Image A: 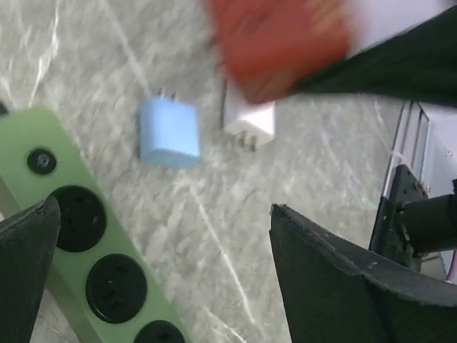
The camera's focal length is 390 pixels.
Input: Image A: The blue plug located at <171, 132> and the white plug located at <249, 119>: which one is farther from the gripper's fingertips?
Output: the white plug
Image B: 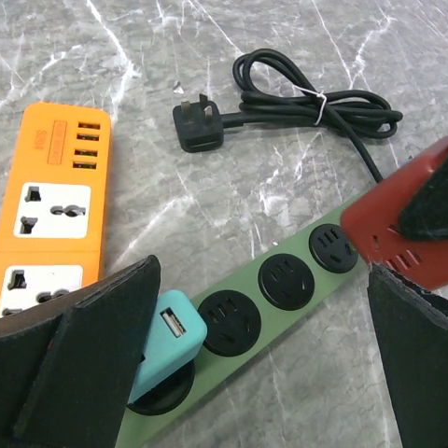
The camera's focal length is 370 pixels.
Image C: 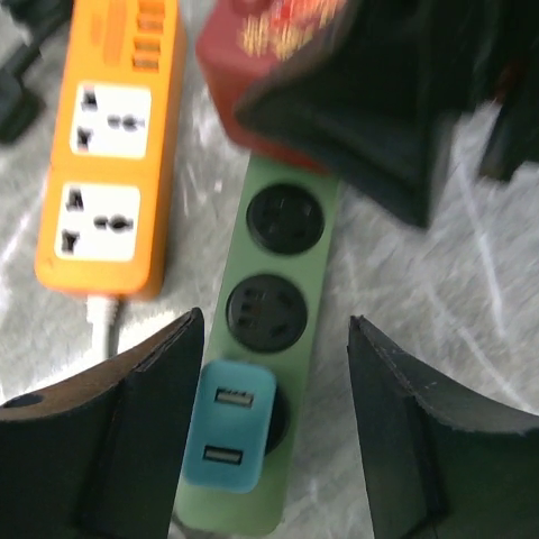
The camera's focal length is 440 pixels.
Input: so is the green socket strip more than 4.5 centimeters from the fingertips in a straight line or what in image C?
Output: yes
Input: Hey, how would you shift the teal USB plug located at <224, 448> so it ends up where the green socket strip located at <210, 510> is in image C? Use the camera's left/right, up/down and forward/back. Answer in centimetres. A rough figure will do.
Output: 1 centimeter to the left, 4 centimeters down, 3 centimeters forward
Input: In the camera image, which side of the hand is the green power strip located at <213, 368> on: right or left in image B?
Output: left
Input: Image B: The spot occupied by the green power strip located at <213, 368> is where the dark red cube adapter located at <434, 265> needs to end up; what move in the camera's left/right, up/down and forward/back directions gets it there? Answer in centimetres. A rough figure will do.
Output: 10 centimeters to the left, 6 centimeters down, 2 centimeters forward
